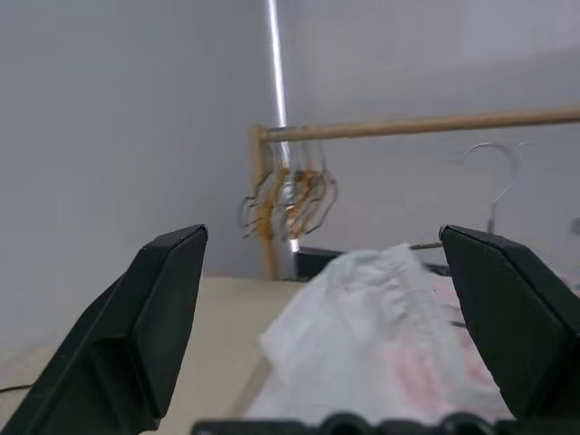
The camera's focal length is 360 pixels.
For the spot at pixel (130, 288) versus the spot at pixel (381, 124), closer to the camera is the spot at pixel (130, 288).
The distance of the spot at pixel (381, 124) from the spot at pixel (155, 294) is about 0.708 meters.
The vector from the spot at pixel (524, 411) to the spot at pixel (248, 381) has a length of 0.453 meters.
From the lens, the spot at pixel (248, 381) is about 0.475 meters away.
